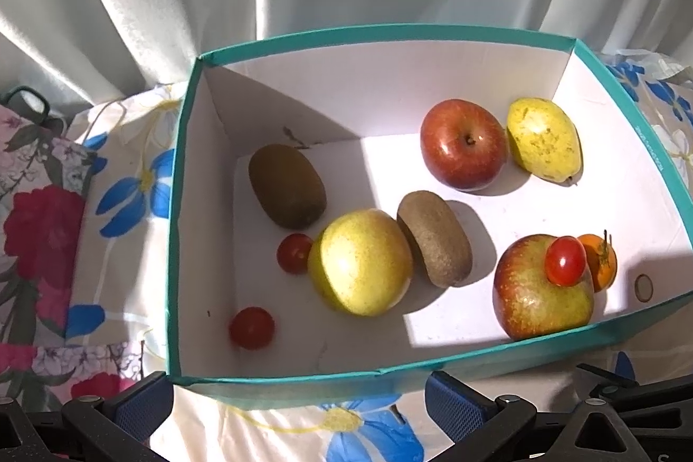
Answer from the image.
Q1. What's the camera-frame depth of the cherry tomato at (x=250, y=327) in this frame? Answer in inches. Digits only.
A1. 9.4

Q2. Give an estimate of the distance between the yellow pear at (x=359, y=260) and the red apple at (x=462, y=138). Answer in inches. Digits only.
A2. 4.7

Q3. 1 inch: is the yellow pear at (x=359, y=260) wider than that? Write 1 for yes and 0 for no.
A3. 1

